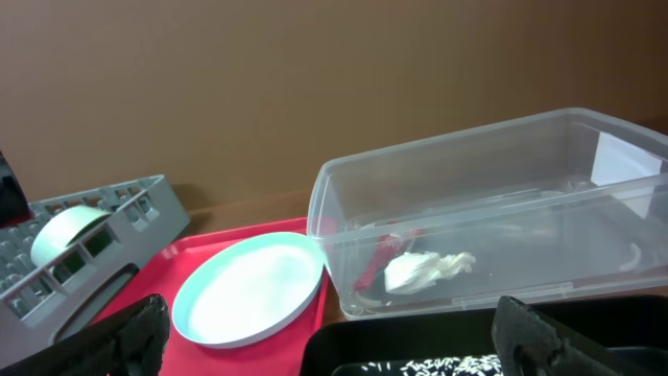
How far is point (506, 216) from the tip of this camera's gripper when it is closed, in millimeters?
218

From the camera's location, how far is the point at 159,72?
582mm

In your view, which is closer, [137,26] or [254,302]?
[254,302]

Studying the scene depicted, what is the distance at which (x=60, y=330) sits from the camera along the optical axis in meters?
0.394

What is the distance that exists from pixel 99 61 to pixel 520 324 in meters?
0.720

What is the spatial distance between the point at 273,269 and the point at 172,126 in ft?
1.196

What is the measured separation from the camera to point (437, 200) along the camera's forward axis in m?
0.458

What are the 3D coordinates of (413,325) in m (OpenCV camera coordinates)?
(0.065, 0.109, 0.265)

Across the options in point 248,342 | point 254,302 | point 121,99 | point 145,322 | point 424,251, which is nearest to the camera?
point 145,322

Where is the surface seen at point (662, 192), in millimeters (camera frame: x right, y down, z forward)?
(244, 4, 247)

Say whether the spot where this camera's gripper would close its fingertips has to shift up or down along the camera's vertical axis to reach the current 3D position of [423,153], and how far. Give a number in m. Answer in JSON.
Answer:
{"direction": "up", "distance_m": 0.077}

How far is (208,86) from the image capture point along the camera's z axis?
583mm

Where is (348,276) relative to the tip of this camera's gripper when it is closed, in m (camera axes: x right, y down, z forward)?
(0.016, 0.048, 0.221)

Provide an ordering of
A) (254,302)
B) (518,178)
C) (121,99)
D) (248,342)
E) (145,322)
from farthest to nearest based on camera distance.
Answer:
(121,99) > (518,178) > (254,302) > (248,342) > (145,322)

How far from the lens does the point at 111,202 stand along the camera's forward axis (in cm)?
66.6

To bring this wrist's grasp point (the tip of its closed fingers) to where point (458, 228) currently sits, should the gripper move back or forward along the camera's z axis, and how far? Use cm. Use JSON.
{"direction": "forward", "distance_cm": 17.7}

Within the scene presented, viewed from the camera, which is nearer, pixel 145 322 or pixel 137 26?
pixel 145 322

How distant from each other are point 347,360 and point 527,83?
19.46 inches

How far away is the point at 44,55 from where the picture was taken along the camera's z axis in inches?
23.24

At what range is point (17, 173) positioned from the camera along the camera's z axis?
71.1 centimetres

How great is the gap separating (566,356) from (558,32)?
58.1 centimetres

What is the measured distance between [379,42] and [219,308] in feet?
1.442

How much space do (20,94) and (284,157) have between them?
1.673 feet

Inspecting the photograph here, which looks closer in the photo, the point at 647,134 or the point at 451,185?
the point at 647,134

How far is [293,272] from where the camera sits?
414 mm

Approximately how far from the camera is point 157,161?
65.9 centimetres

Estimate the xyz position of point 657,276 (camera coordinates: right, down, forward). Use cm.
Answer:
(26.6, 7.3, 27.4)
